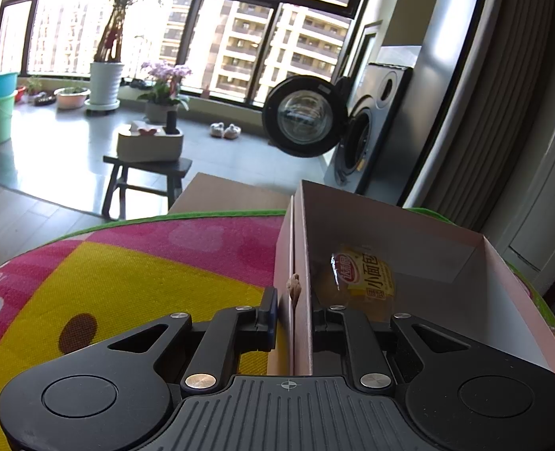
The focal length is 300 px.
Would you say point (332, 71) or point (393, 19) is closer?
point (393, 19)

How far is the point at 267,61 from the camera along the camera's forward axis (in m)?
2.374

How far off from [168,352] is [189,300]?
115 mm

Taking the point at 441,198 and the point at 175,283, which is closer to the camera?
the point at 175,283

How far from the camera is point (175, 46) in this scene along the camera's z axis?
7.405ft

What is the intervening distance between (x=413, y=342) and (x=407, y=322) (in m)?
0.011

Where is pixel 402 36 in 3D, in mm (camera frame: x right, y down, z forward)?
(732, -1127, 1388)

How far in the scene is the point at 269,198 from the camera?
343 mm

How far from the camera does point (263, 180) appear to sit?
170.7cm

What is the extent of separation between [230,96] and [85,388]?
9.129ft

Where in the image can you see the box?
(302, 279)

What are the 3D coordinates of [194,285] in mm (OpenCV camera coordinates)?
(-57, 41, 194)

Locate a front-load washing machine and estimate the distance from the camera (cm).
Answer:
(366, 136), 132.6 cm

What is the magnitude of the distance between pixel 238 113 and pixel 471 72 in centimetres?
209.0

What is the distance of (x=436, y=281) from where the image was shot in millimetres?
263

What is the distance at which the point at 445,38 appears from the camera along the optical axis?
0.769 metres

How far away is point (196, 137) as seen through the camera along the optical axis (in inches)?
79.92

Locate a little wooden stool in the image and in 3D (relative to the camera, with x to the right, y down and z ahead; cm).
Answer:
[148,166], at (-44.2, -20.3, 93.4)

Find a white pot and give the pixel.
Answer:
[106,81]

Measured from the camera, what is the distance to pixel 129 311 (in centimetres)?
16.2

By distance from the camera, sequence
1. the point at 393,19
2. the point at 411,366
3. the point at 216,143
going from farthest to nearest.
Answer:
the point at 216,143
the point at 393,19
the point at 411,366
